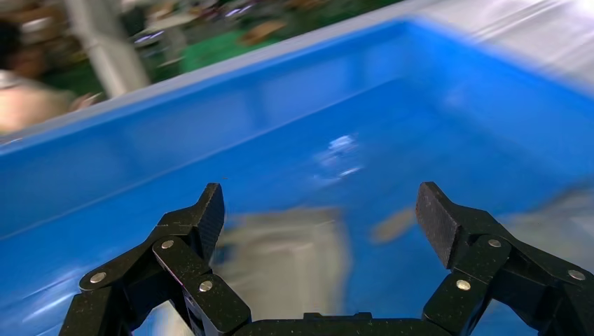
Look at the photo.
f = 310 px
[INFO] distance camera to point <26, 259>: 259 millimeters.
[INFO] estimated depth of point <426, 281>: 211 millimeters.
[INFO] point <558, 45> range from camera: 403 millimeters.
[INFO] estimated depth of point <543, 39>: 413 millimeters.
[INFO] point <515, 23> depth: 449 millimeters.
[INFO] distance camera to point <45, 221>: 282 millimeters.
